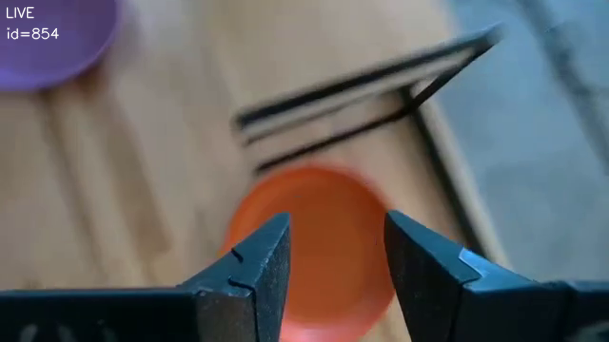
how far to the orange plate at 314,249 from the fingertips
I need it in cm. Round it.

around 26 cm

